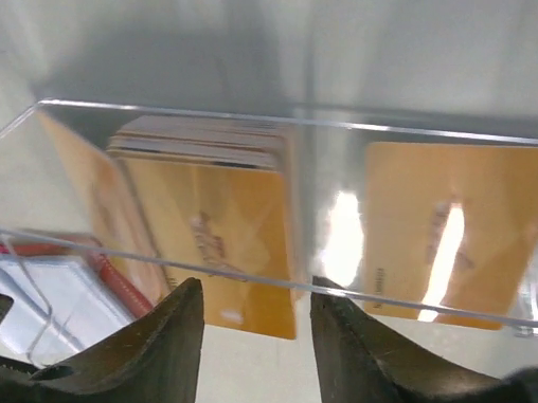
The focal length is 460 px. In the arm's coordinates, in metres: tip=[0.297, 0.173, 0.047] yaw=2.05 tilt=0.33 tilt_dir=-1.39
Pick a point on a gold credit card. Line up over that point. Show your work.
Gold credit card: at (461, 198)
Spot straight below the gripper: (262, 271)
Offset right in the picture ≈ 0.055 m
Offset up in the picture ≈ 0.029 m
Picture right, in the arm's axes = (cos(yaw), sin(yaw)) = (cos(2.05), sin(2.05)) = (-0.461, 0.887)
Picture up, in the arm's axes = (-sin(yaw), cos(yaw)) = (-0.887, -0.461)
Move = offset right · picture right + offset up · picture up = 0.055 · (-0.461, 0.887) + 0.029 · (-0.887, -0.461) = (-0.051, 0.035) m
New position = tip + move = (0.297, 0.173) + (-0.051, 0.035) = (0.246, 0.208) m
Distance to move = √((-0.051)² + 0.035²) = 0.062 m
Already lined up (within 0.02 m)? 0.062 ≥ 0.02, so no
